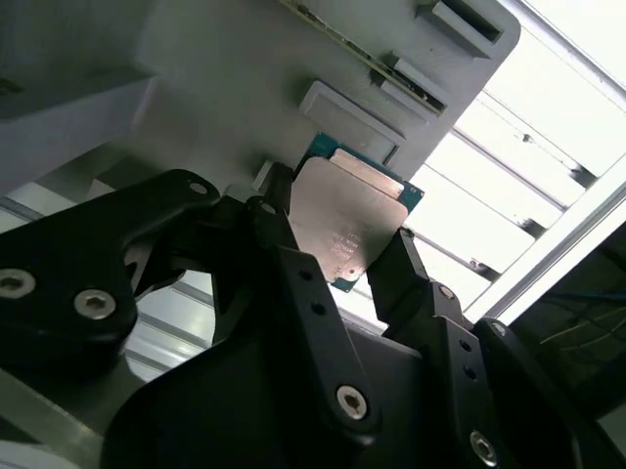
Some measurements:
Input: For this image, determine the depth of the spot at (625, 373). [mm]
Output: Approximately 1253 mm
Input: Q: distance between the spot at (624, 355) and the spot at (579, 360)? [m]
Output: Approximately 0.143 m
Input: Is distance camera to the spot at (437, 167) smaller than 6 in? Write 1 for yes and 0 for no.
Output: 0
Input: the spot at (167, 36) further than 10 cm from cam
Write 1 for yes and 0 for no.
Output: 1
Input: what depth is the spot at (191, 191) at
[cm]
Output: Approximately 10.3 cm
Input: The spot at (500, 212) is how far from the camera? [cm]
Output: Approximately 23.8 cm
